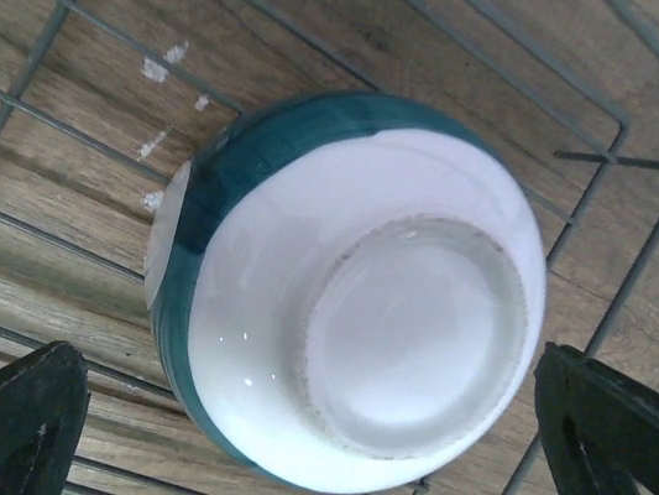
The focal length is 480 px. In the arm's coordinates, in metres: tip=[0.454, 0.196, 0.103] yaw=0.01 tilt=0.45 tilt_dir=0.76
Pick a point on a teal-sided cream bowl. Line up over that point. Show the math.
Teal-sided cream bowl: at (345, 260)
Where the gripper would land: (309, 370)
Gap right in the picture: about 0.007 m
Gap up in the picture: about 0.022 m
Picture right, in the arm's axes = (cos(yaw), sin(yaw)) = (cos(0.01), sin(0.01)) = (1.000, 0.010)
Picture up, in the arm's axes = (-sin(yaw), cos(yaw)) = (-0.010, 1.000)
Move = gap right * picture right + gap up * picture up = 0.007 * (1.000, 0.010) + 0.022 * (-0.010, 1.000) = (0.007, 0.022) m
New position = tip + move = (0.454, 0.196) + (0.007, 0.022) = (0.461, 0.218) m
Length of the move = sqrt(0.007^2 + 0.022^2) = 0.023 m
Lined up before the move (within 0.02 m)? 0.023 >= 0.02, so no
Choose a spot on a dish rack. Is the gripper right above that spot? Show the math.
Dish rack: at (606, 157)
Where the gripper would land: (309, 370)
Gap right in the picture: about 0.174 m
Gap up in the picture: about 0.035 m
Picture right, in the arm's axes = (cos(yaw), sin(yaw)) = (cos(0.01), sin(0.01)) = (1.000, 0.010)
Picture up, in the arm's axes = (-sin(yaw), cos(yaw)) = (-0.010, 1.000)
Move = gap right * picture right + gap up * picture up = 0.174 * (1.000, 0.010) + 0.035 * (-0.010, 1.000) = (0.174, 0.037) m
New position = tip + move = (0.454, 0.196) + (0.174, 0.037) = (0.628, 0.233) m
Length of the move = sqrt(0.174^2 + 0.037^2) = 0.178 m
Lined up (within 0.02 m)? 0.178 >= 0.02, so no
